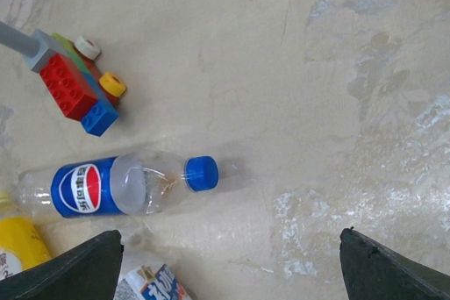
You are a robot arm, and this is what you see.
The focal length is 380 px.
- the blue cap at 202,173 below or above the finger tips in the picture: above
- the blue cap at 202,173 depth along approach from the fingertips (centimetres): 15.1
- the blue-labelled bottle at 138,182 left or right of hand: left
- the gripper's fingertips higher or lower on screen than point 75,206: lower
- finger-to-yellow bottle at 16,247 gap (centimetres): 35.4
